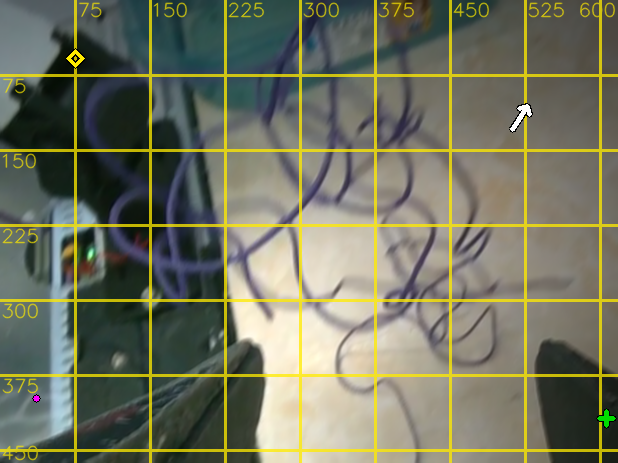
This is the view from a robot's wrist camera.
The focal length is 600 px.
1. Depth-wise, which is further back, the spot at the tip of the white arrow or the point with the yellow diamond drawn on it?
The spot at the tip of the white arrow.
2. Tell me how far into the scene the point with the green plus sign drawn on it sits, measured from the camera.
8.8 cm.
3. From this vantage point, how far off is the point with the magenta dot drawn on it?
45.3 cm.
